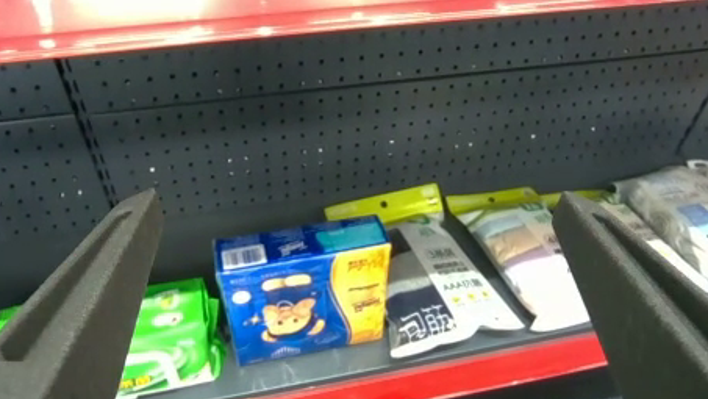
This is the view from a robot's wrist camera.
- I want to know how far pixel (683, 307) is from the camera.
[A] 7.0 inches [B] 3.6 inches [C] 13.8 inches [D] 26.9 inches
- B
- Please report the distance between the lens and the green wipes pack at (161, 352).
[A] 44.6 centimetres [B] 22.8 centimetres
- A
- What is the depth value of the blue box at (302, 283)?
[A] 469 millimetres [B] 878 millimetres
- A
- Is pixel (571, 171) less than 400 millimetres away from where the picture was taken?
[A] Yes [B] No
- B
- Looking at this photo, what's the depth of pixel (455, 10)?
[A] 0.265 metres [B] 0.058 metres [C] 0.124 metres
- A
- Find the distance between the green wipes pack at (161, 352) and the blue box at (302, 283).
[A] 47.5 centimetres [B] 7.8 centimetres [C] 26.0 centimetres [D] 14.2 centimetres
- D
